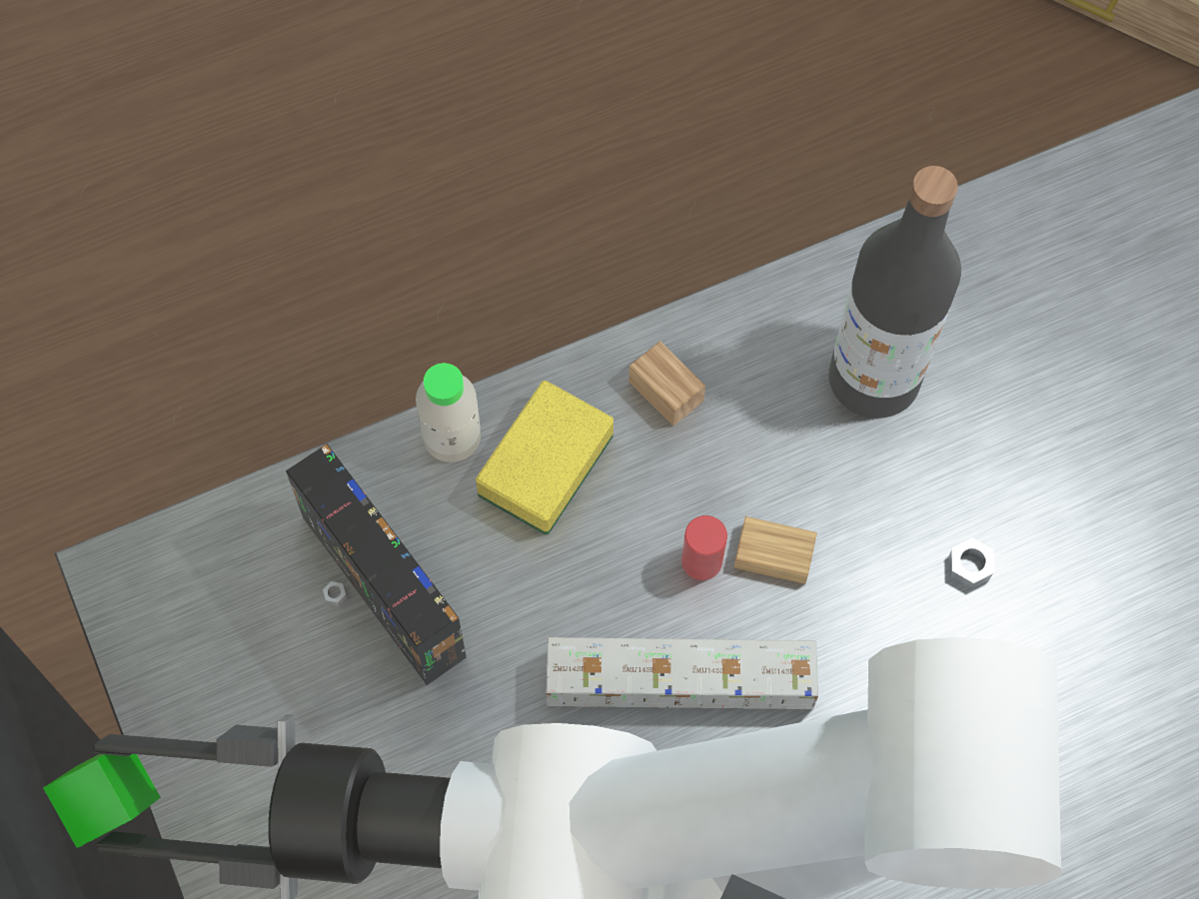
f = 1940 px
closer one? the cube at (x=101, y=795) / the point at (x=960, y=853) the point at (x=960, y=853)
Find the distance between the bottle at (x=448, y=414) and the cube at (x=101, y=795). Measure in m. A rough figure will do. approximately 0.4 m
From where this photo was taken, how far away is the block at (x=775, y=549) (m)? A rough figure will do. approximately 1.5 m
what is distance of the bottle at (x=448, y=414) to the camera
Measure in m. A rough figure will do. approximately 1.5 m
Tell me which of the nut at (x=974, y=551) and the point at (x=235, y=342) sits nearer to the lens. the nut at (x=974, y=551)
